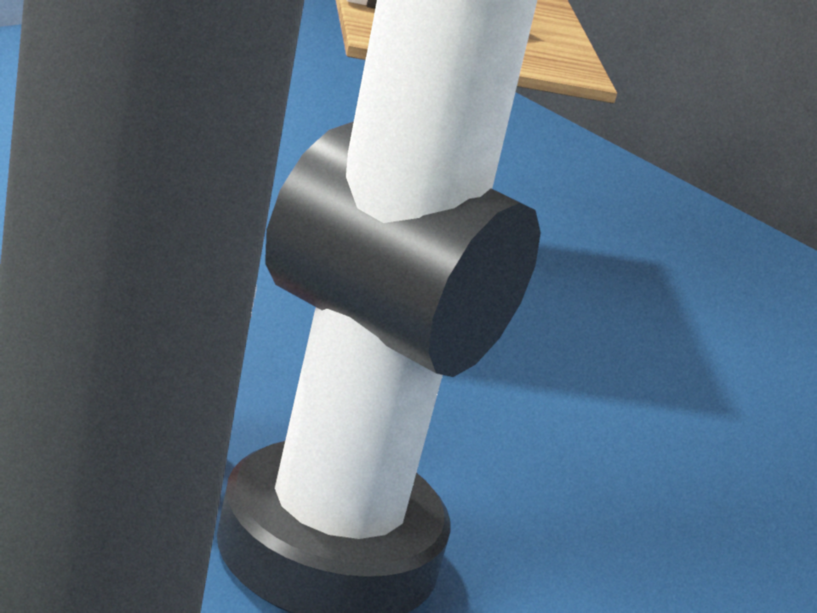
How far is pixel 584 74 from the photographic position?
1.028m

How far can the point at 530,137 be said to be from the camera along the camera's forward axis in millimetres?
1401

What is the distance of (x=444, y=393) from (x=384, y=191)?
302 mm

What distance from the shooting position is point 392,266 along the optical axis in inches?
28.86

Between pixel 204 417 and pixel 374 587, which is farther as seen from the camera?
pixel 374 587

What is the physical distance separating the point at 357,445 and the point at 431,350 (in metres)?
0.073

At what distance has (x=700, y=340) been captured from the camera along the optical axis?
1.151 metres

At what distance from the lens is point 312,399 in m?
0.791

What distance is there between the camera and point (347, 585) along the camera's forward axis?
79.6 centimetres

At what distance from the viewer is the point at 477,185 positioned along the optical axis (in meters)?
0.737

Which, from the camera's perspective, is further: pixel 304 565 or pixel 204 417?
pixel 304 565

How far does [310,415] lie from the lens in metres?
0.794

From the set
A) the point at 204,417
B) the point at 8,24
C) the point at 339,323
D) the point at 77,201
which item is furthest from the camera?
the point at 8,24

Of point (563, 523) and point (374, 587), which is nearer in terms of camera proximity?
point (374, 587)

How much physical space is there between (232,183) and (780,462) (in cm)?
73.2

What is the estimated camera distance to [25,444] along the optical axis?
1.256 feet

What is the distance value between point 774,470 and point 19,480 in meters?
0.704

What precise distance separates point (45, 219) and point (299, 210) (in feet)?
1.308

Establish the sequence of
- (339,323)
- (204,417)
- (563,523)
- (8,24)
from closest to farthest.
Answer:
(204,417) → (339,323) → (563,523) → (8,24)

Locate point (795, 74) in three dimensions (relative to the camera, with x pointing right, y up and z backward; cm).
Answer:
(28.5, 17.1, -130.8)

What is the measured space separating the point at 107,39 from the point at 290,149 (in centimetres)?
94.3

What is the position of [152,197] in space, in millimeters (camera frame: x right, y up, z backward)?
(-50, 22, -349)

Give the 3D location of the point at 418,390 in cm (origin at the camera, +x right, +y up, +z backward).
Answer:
(0.4, -3.7, -78.2)
